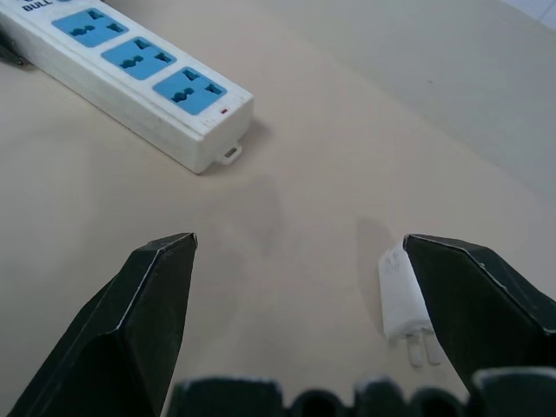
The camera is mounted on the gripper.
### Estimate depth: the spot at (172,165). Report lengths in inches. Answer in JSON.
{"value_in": 7.9}

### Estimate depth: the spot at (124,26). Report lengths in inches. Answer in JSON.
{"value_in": 8.4}

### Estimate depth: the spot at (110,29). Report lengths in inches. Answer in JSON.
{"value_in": 8.2}

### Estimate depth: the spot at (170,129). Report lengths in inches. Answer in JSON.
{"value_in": 7.1}

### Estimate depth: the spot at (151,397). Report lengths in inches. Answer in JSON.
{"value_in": 2.5}

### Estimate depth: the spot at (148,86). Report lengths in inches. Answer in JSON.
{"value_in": 7.4}

